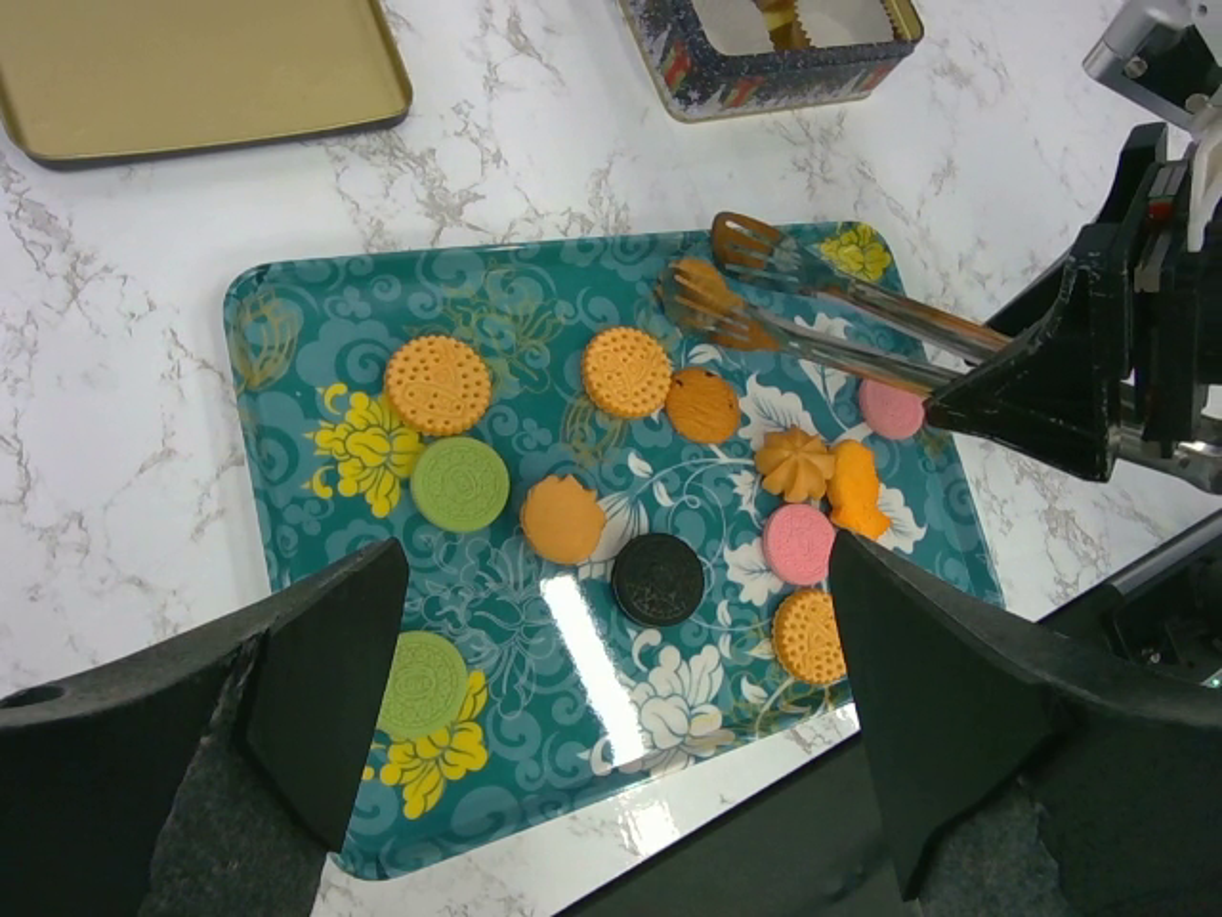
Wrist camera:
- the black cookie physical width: 5 centimetres
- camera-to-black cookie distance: 36 centimetres
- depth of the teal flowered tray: 35 centimetres
